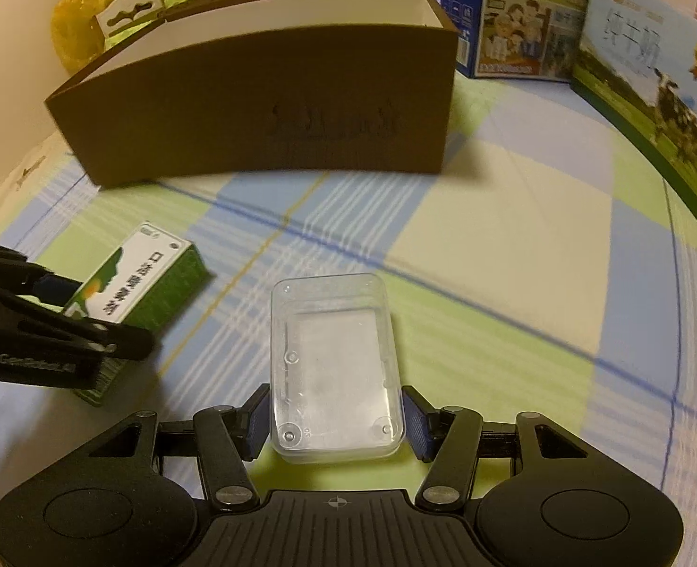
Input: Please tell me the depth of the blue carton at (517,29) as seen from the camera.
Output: 32.2 cm
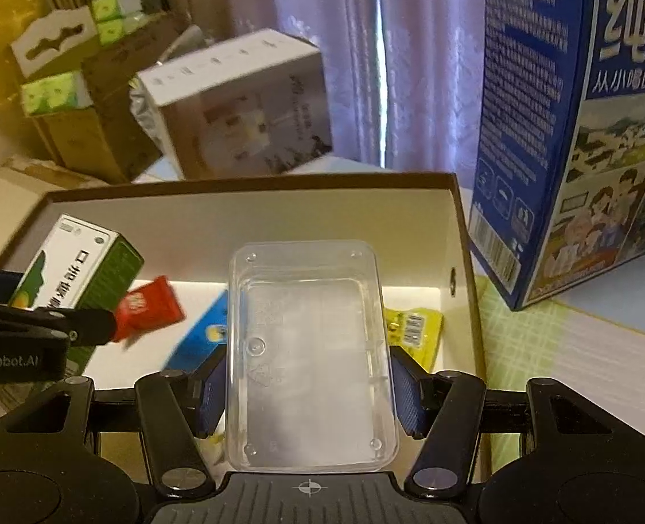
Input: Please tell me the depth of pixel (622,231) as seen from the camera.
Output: 30.1 cm
